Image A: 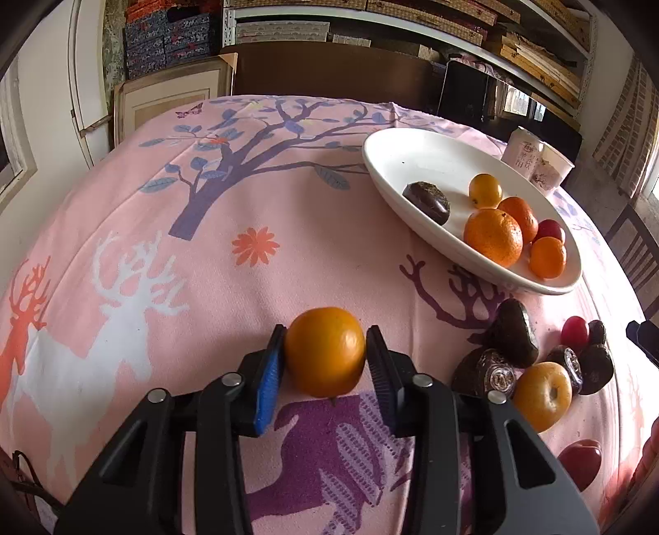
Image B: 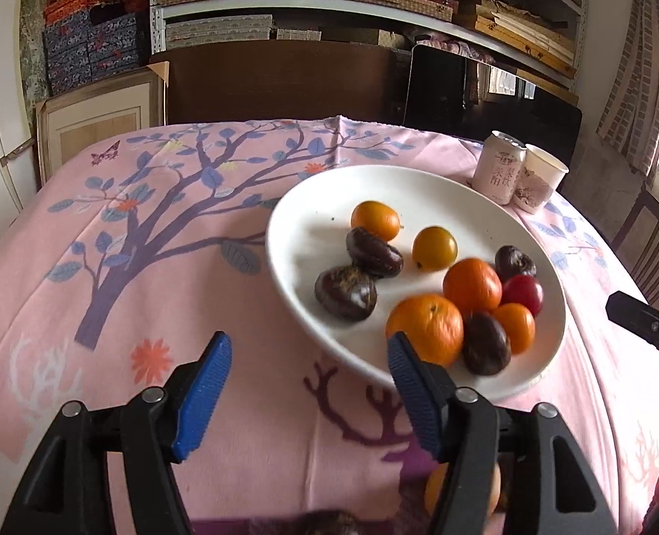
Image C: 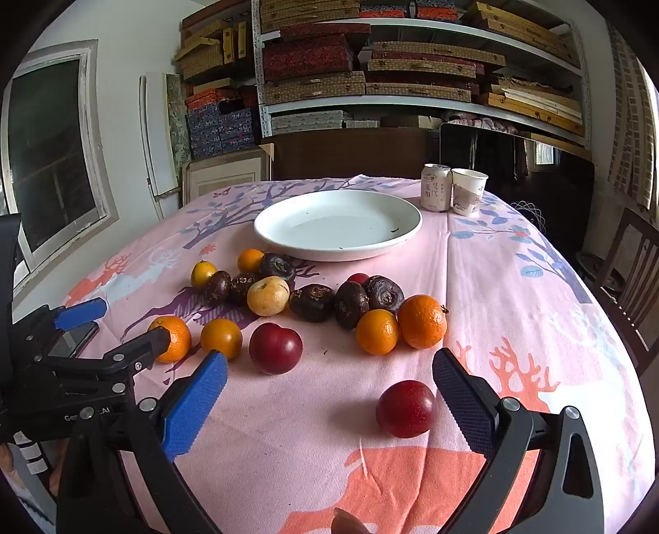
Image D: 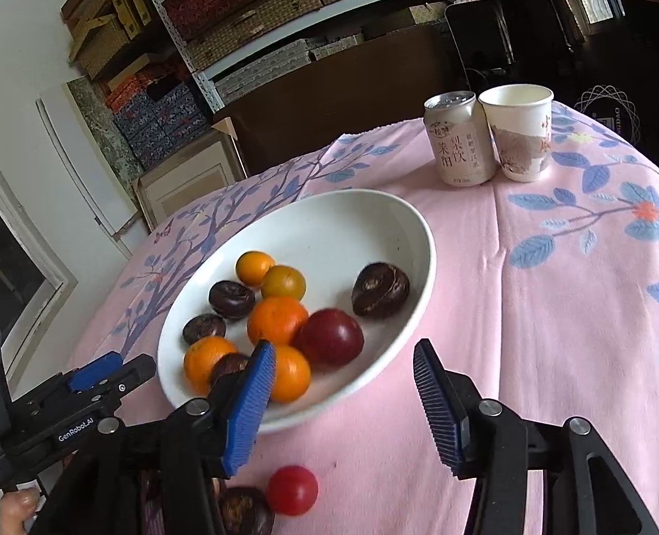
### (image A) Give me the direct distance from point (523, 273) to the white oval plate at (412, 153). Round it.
0.19 meters

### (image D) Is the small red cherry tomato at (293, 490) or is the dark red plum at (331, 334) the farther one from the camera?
the dark red plum

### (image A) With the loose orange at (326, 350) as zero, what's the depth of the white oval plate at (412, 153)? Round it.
0.17 meters

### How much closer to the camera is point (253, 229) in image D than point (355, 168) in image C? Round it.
0.83 meters

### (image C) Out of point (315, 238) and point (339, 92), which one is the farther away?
point (339, 92)

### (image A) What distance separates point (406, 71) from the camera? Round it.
0.77 meters

